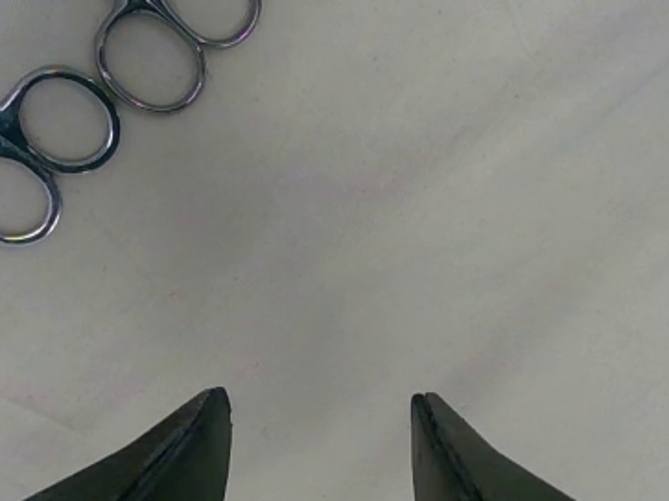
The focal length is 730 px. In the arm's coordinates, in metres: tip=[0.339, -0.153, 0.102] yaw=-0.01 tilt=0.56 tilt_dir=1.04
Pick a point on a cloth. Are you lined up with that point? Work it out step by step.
Cloth: pixel (574, 166)
Going straight down, the gripper lands at: (253, 275)
Error right in the picture ~ 0.109 m
Error up in the picture ~ 0.028 m
Picture right, in the arm's axes = (cos(yaw), sin(yaw)) = (cos(-0.01), sin(-0.01)) = (1.000, -0.010)
Picture up, in the arm's axes = (-sin(yaw), cos(yaw)) = (0.010, 1.000)
Move = error right * picture right + error up * picture up = 0.109 * (1.000, -0.010) + 0.028 * (0.010, 1.000) = (0.109, 0.027) m
Target = tip + move = (0.339, -0.153) + (0.109, 0.027) = (0.448, -0.126) m
Length of the move = sqrt(0.109**2 + 0.027**2) = 0.112 m
Lined up (within 0.02 m)? 0.112 >= 0.02, so no
